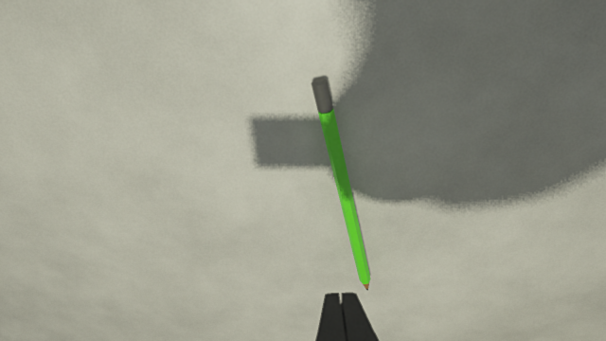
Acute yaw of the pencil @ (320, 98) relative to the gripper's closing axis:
78 degrees
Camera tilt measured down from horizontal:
53 degrees
